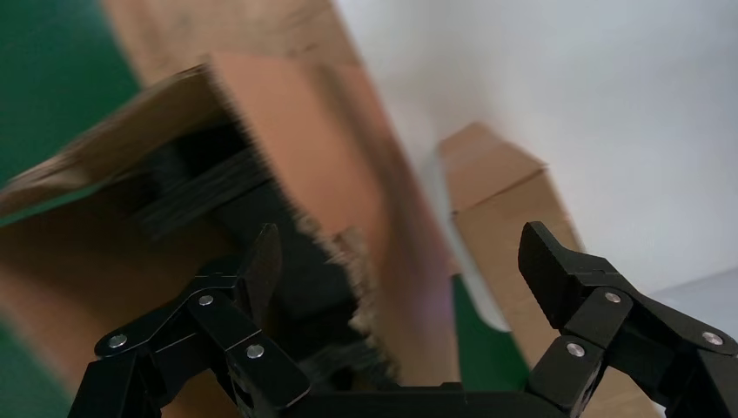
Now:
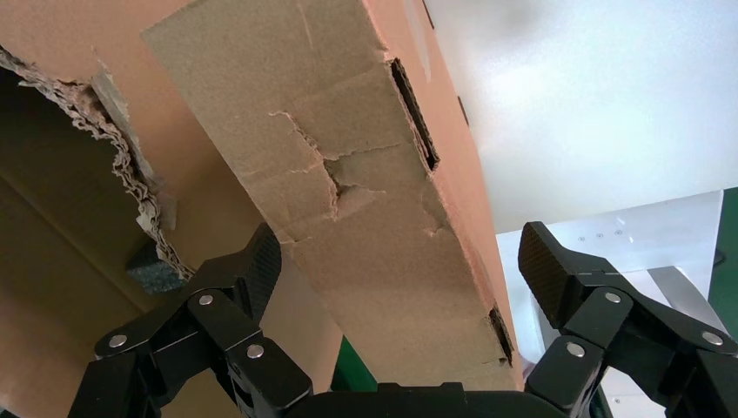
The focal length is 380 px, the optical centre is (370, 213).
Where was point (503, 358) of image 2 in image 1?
hidden
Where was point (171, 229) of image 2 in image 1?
[376, 323]
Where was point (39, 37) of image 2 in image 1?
[318, 213]
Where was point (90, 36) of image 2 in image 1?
[329, 206]
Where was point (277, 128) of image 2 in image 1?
[510, 252]
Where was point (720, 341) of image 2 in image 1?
on the gripper
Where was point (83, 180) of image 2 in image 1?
hidden
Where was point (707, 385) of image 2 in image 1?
on the gripper
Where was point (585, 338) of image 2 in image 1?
on the gripper
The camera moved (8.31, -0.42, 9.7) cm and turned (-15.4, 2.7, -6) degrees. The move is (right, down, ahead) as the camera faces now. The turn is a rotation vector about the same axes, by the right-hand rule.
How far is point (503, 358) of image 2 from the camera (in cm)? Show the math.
Match in image 1: hidden, so can't triangulate
Depth: about 13.1 cm
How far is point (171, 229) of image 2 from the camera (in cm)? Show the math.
Match in image 1: (376, 323)
Lens distortion: small
With the camera's turn undone = (376, 323) rotated by (15.4, -2.7, 6) degrees = (352, 217)
Disparity in x = 352 - 171 = 181 px
Pixels from centre = 352 - 370 = -18 px
Depth = (focal length * move right - pixels from centre * move ahead) / disparity = (380 * 8.31 - (-18) * 9.7) / 181 = (3157.8 - (-174.6)) / 181 = 3332.4 / 181 = 18.4 cm
